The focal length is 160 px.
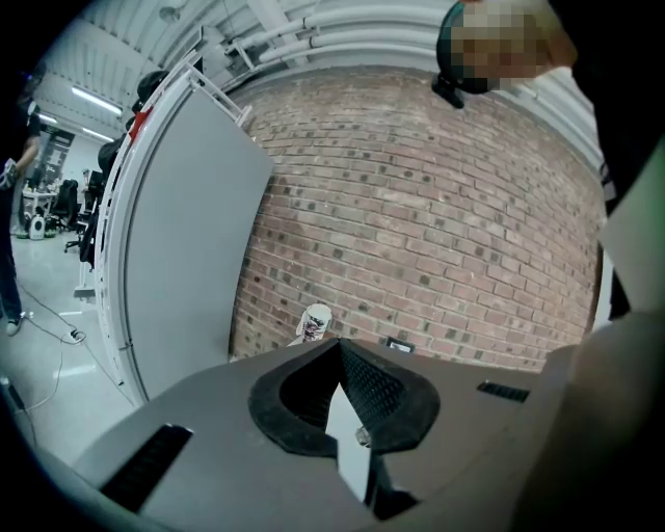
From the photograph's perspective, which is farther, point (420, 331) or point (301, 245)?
point (301, 245)

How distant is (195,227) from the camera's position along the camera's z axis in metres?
0.416

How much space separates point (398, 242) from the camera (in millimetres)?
575

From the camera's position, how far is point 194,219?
405 mm

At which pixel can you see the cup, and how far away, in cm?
(314, 322), 52.7 cm

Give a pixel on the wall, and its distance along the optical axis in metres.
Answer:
(436, 229), 0.538 metres

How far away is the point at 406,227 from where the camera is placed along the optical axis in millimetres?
569

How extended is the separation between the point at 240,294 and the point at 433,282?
3.021 ft

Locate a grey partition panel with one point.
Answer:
(187,260)

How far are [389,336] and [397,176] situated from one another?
0.655 meters

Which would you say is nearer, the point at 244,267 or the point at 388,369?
the point at 388,369

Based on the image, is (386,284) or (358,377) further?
(386,284)

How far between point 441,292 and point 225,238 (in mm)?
870

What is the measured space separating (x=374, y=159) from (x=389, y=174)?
0.324 ft

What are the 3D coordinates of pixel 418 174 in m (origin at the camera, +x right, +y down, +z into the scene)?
(0.340, -0.376, 0.558)

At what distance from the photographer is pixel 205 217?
439 millimetres

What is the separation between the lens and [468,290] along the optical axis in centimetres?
50.0

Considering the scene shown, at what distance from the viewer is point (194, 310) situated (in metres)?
0.478

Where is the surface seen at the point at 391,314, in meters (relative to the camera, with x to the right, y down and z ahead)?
(0.212, 0.195, 0.574)

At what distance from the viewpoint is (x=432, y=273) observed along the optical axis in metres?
0.540
